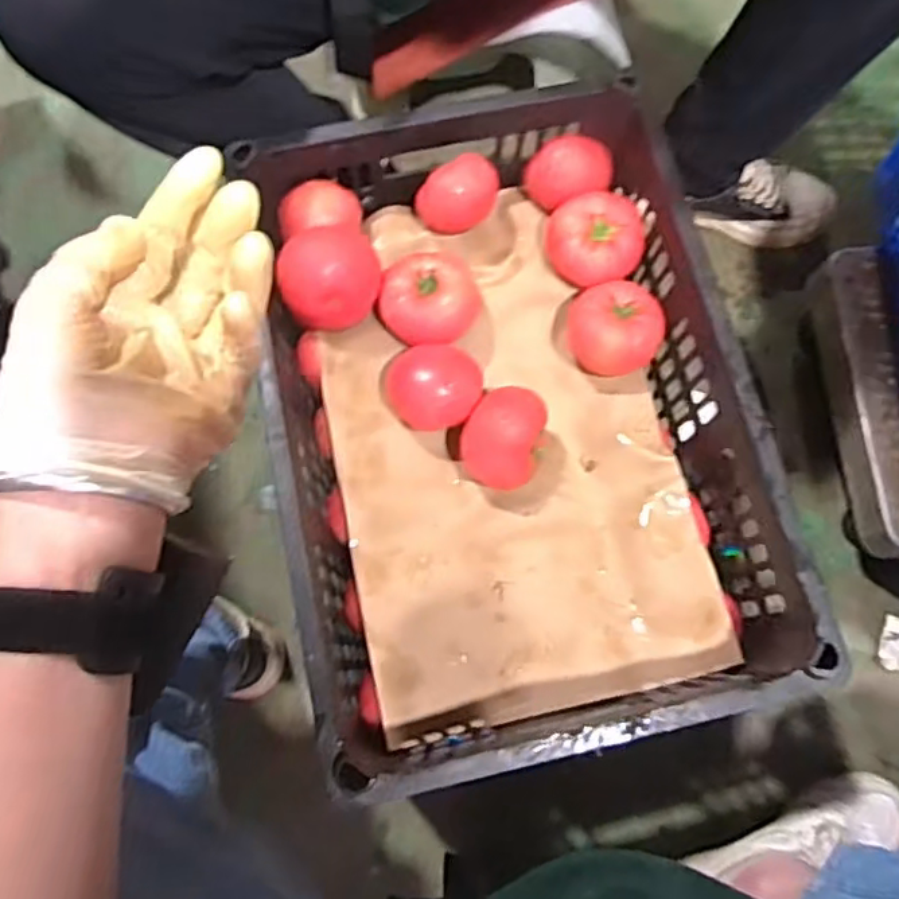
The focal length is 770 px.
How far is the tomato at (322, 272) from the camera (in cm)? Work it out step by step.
Opposite edges: (274, 276), (381, 276)
Physical size ~ 9.3 cm
Size in the image = 381 - 274 = 107 px
Distance from the camera = focal length * physical size / size in the image = 770 * 9.3 / 107 = 66.9 cm
